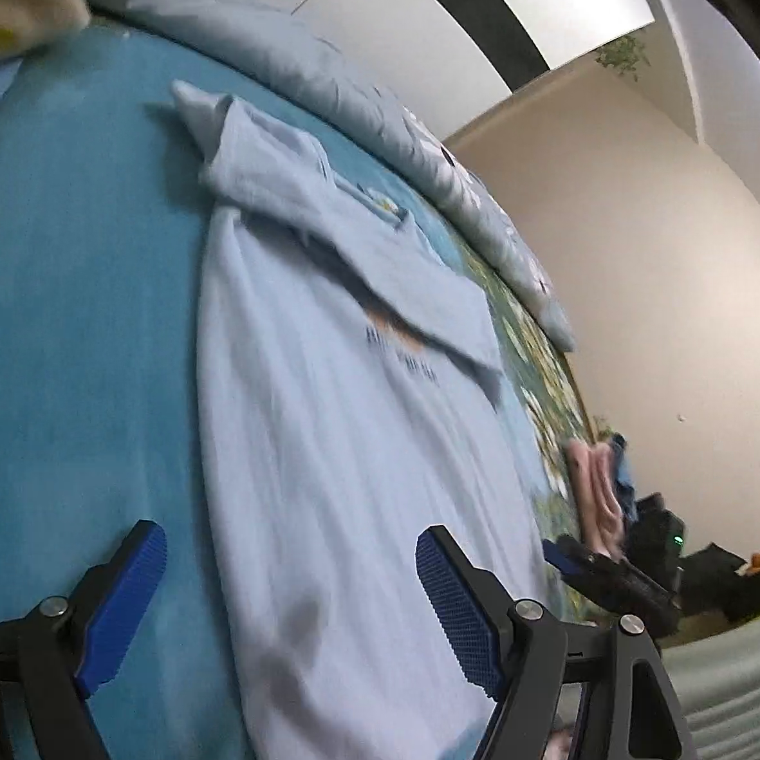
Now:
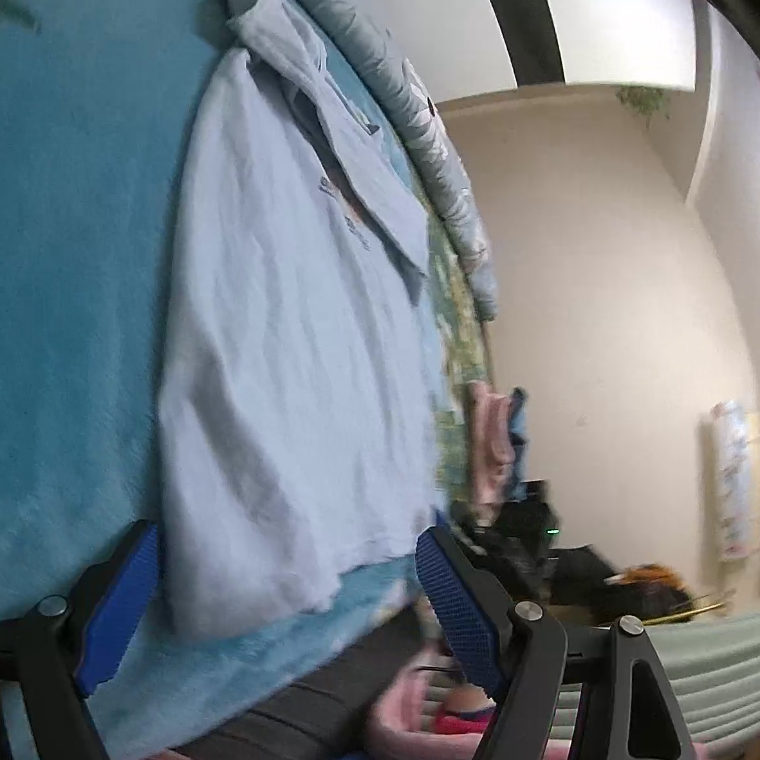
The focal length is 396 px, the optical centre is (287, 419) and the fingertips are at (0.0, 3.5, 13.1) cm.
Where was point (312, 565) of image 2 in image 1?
out of view
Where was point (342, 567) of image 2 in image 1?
[443, 757]
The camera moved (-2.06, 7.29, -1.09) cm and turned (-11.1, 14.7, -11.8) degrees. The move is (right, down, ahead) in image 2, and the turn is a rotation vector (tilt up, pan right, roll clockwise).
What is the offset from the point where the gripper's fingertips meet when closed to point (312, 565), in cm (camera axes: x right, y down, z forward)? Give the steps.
Match in image 1: out of view, so can't triangulate
Depth by eye ≈ 14.0 cm
Right of the camera ≈ 0.9 cm
Down from the camera ≈ 5.4 cm
From the fingertips = (right, down, depth) − fingertips = (0.9, 5.4, 14.0) − (0.0, 3.5, 13.1) = (0.9, 1.9, 0.9) cm
Between the fingers? no
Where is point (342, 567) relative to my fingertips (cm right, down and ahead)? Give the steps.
Match in image 1: (443, 757)
Lens distortion: too large to triangulate
Depth by eye ≈ 20.3 cm
Right of the camera ≈ 3.0 cm
Down from the camera ≈ 8.1 cm
From the fingertips = (right, down, depth) − fingertips = (3.0, 8.1, 20.3) − (0.0, 3.5, 13.1) = (3.0, 4.6, 7.2) cm
Between the fingers? no
